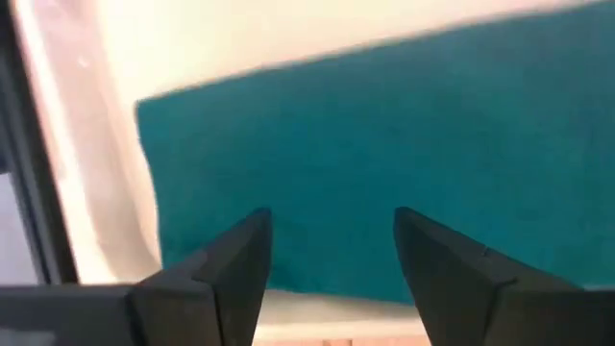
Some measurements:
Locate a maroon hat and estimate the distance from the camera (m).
The camera can't see the maroon hat from here.
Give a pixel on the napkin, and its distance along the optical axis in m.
(385, 135), 0.151 m
